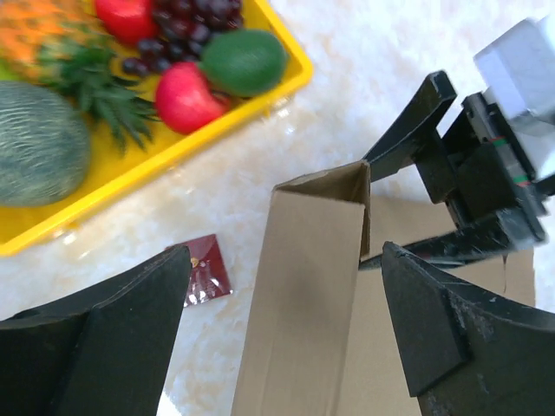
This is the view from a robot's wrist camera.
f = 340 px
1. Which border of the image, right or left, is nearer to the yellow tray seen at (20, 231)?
left
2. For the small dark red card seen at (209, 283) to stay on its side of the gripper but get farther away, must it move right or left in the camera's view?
left
